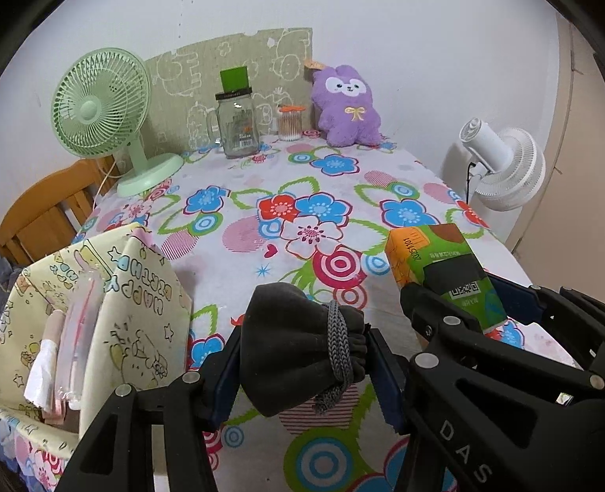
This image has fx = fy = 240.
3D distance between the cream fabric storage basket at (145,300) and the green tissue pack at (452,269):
17.7 cm
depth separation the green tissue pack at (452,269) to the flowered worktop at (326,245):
14.2 cm
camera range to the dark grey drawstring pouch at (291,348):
8.7 cm
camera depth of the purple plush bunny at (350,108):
43.2 cm
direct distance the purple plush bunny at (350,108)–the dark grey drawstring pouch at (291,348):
48.4 cm
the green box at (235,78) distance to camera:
35.7 cm
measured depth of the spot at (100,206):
39.9 cm
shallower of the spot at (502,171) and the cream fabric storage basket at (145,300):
The cream fabric storage basket at (145,300)
